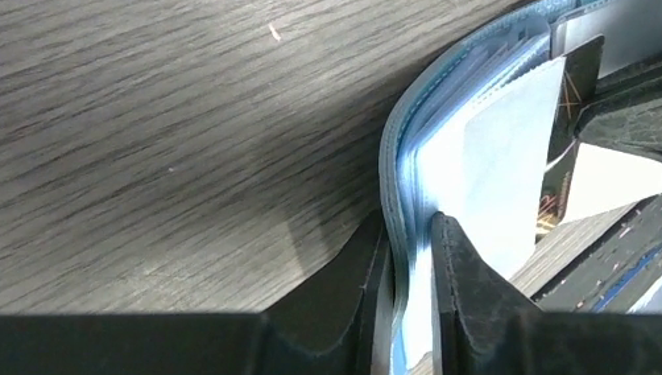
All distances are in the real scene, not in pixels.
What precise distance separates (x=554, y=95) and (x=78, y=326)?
5.86 inches

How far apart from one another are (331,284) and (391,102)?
0.193ft

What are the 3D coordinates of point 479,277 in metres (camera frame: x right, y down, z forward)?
(0.026, 0.016, 0.096)

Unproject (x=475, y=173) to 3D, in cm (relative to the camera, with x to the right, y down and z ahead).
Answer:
(4.1, -0.4, 15.5)

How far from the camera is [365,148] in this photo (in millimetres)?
144

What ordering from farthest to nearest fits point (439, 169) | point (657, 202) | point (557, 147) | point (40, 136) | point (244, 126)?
1. point (657, 202)
2. point (557, 147)
3. point (439, 169)
4. point (244, 126)
5. point (40, 136)

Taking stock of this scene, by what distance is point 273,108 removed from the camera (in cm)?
12.2

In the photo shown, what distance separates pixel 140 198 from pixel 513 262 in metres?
0.128

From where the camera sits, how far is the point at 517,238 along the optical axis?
0.186 m

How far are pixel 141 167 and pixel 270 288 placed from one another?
2.04 inches

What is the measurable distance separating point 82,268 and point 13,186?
0.073ft

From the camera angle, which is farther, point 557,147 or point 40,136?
point 557,147

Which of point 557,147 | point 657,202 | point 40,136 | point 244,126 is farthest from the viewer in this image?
point 657,202

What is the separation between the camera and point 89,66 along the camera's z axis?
0.318ft

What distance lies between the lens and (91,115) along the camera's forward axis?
101 mm

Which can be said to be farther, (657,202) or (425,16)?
(657,202)

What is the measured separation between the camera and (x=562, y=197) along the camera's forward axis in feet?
0.622

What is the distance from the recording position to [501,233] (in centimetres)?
18.0

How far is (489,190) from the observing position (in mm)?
164

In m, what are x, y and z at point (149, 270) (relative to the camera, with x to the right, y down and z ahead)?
(-0.036, 0.017, 0.125)

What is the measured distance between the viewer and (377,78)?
13.4 centimetres

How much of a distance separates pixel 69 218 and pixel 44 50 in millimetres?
31

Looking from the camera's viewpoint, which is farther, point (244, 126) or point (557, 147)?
point (557, 147)
